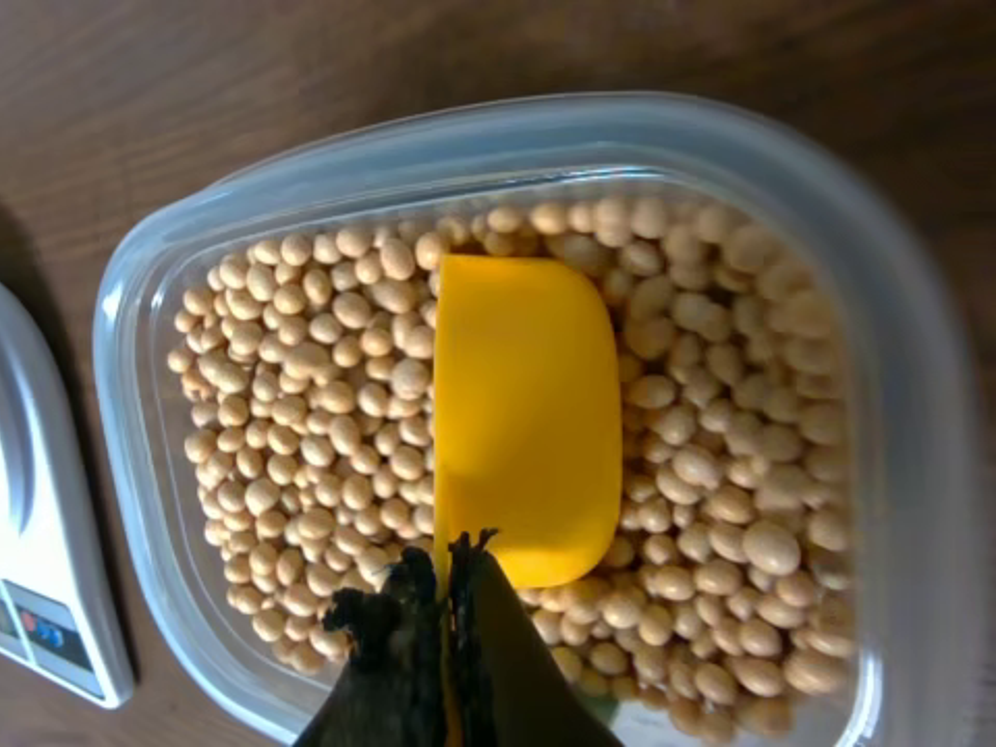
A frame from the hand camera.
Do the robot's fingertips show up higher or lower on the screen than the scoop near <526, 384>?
In the photo, the robot's fingertips appear lower than the scoop near <526, 384>.
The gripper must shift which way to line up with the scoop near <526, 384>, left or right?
Right, judging by the image.
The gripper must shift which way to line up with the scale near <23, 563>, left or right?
Left, judging by the image.
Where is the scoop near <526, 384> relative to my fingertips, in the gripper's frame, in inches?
Move the gripper 0.6 inches to the right, 0.9 inches up and 1.1 inches forward.
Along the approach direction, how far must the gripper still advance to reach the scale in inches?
7.1 inches in the pointing direction.
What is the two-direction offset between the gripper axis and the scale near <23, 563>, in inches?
In the tool frame, pointing the fingers straight at the scale near <23, 563> calls for a shift of 7.7 inches to the left and 5.8 inches down.
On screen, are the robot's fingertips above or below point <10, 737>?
In the picture, the robot's fingertips are above point <10, 737>.
